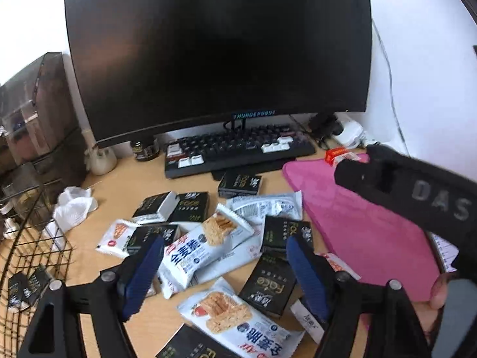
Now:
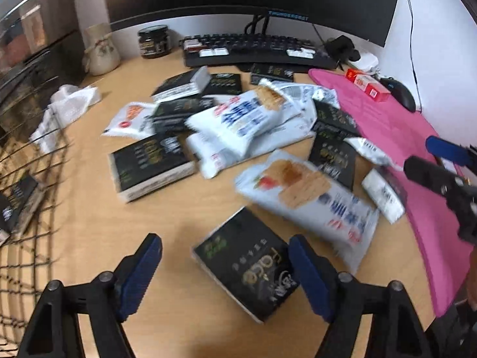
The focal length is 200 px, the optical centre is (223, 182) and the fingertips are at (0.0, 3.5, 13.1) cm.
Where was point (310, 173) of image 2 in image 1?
[235, 306]
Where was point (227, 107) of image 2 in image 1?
[175, 247]
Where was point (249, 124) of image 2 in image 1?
[191, 263]
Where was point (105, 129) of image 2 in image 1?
[98, 245]
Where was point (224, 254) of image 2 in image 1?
[176, 357]
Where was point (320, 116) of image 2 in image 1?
[267, 239]
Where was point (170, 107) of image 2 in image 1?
[142, 235]
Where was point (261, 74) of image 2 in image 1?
[226, 189]
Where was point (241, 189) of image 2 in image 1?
[182, 313]
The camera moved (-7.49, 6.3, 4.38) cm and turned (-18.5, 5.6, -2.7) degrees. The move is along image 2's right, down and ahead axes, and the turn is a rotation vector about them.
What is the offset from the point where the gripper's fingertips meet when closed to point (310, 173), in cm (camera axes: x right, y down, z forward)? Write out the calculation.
Match in image 1: (235, 306)
Lens distortion: large, but it mostly cancels out here
With the camera's turn undone = (235, 306) rotated by (18.5, -5.6, 2.7) degrees = (211, 229)
Parallax in x = 211 - 310 = -99 px
Pixels from centre = 211 - 223 = -12 px
Depth = (focal length * move right - pixels from centre * move ahead) / parallax = (200 * (-7.49) - (-12) * 4.38) / (-99) = (-1498 - (-52.56)) / (-99) = -1445.44 / (-99) = 14.6 cm
Right of the camera ≈ 6.9 cm
Down from the camera ≈ -0.7 cm
From the fingertips = (right, down, depth) - fingertips = (6.9, -0.7, 14.6) - (0.0, 3.5, 13.1) = (6.9, -4.2, 1.5) cm
Between the fingers? no
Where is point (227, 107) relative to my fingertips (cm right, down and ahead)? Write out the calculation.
Match in image 1: (175, 247)
Lens distortion: small
With the camera's turn undone = (175, 247) rotated by (18.5, -5.6, 2.7) degrees = (155, 178)
Parallax in x = 155 - 227 = -72 px
Pixels from centre = 155 - 223 = -68 px
Depth = (focal length * move right - pixels from centre * move ahead) / parallax = (200 * (-7.49) - (-68) * 4.38) / (-72) = (-1498 - (-297.84)) / (-72) = -1200.16 / (-72) = 16.7 cm
Right of the camera ≈ 0.4 cm
Down from the camera ≈ -6.7 cm
From the fingertips = (right, down, depth) - fingertips = (0.4, -6.7, 16.7) - (0.0, 3.5, 13.1) = (0.4, -10.2, 3.6) cm
Between the fingers? no
